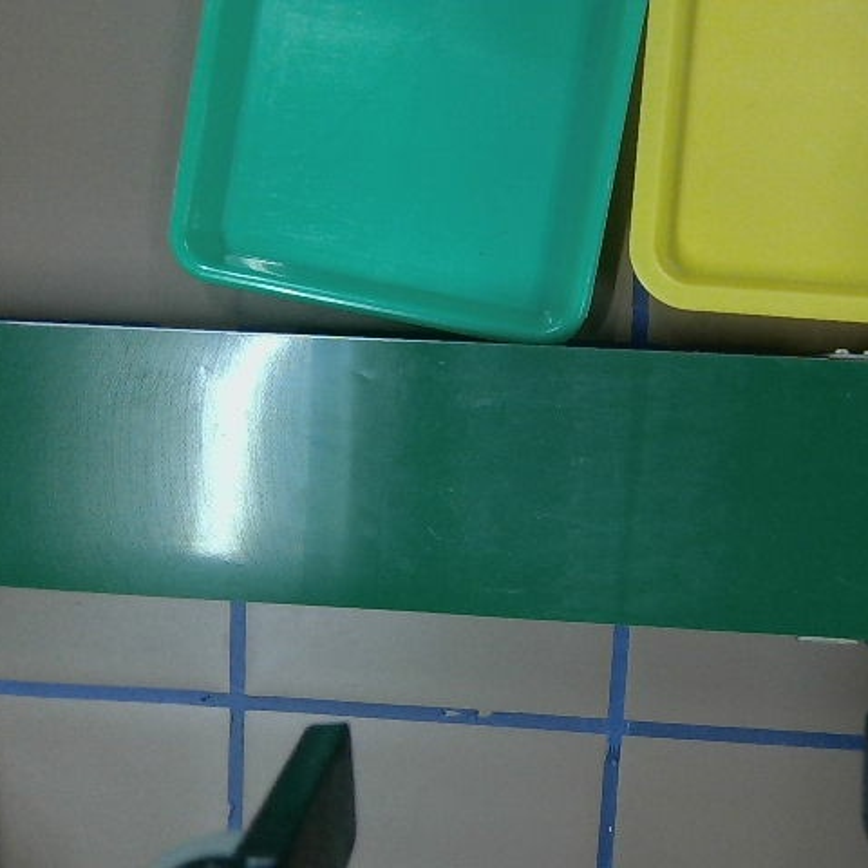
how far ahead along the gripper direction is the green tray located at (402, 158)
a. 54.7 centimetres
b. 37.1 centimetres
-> b
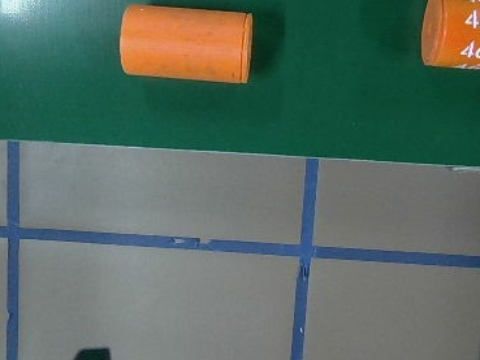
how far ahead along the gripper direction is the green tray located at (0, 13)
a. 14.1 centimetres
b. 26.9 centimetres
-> b
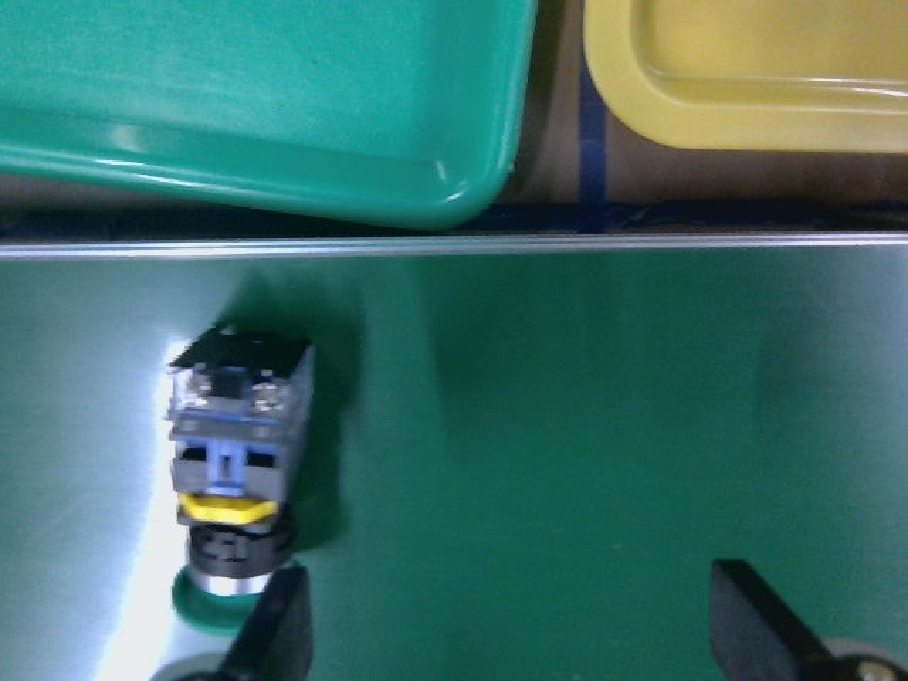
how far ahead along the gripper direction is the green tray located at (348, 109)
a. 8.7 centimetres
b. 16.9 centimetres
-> a
